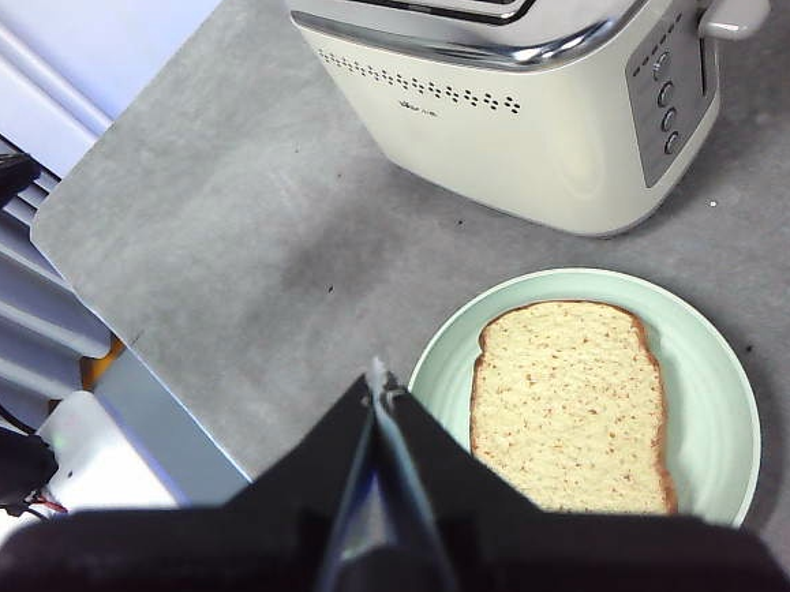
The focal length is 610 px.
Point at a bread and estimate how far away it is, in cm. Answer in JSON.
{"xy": [568, 416], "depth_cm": 36.0}
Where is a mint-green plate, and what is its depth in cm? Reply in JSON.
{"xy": [714, 433], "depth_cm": 33.9}
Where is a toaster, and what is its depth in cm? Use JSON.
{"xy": [538, 78], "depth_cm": 30.2}
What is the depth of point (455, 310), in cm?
45.3
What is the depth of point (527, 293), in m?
0.41
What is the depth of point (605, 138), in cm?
33.3
